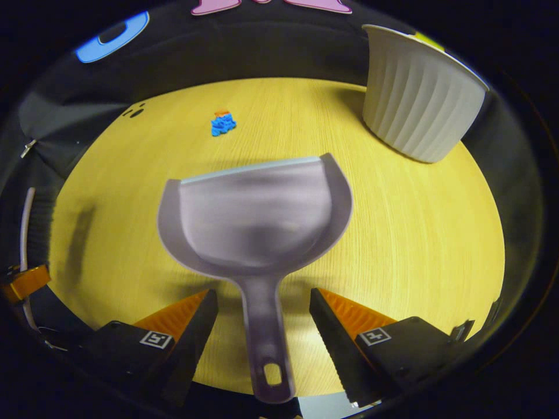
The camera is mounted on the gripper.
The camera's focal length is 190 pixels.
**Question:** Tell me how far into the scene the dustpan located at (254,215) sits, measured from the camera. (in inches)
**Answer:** 7.7in, roughly.

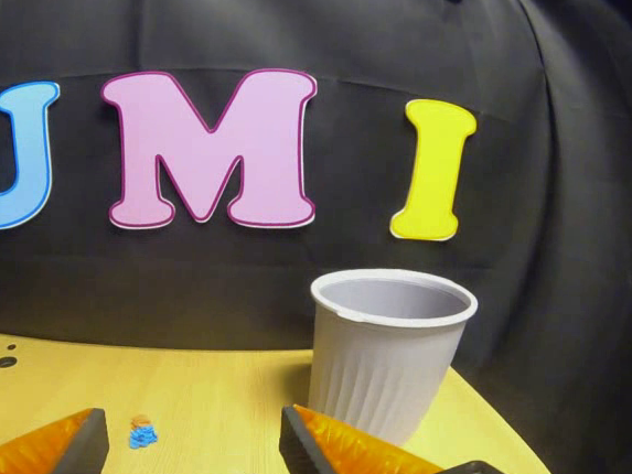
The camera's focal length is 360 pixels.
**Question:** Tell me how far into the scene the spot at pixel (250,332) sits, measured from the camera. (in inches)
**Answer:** 26.6in, roughly.

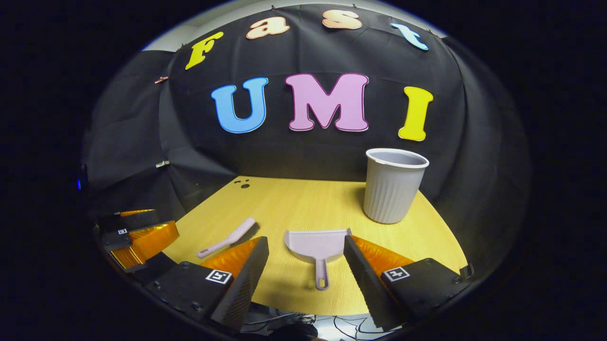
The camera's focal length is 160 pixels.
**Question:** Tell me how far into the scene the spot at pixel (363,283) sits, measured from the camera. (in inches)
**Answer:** 2.6in, roughly.

